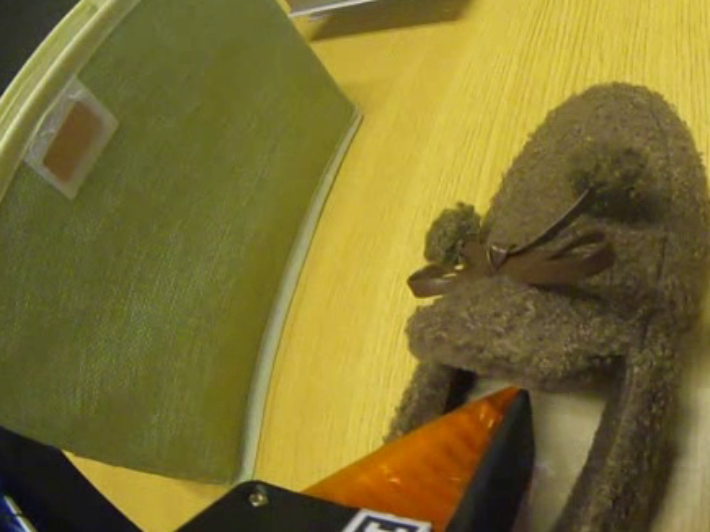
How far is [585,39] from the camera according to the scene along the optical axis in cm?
25.4

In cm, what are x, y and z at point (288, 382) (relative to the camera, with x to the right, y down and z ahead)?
(-4.1, 6.9, 28.1)

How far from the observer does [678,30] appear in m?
0.22

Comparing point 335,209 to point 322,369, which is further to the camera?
point 335,209

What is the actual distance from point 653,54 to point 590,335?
0.20 metres

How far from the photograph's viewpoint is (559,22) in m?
0.27

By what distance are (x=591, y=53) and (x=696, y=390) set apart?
0.686 ft

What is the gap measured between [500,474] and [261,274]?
7.60 inches

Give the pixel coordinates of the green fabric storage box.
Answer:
[141,232]

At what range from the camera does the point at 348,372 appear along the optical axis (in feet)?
0.86

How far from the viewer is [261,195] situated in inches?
10.87

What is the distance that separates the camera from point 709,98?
193 millimetres

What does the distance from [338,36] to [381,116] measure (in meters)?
0.14

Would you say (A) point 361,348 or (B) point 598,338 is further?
(A) point 361,348

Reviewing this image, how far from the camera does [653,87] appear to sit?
21.4 centimetres

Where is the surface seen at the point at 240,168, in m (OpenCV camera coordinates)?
(-0.060, -0.050, 0.262)

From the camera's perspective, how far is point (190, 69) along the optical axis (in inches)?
8.83

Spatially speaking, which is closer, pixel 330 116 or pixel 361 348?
pixel 361 348
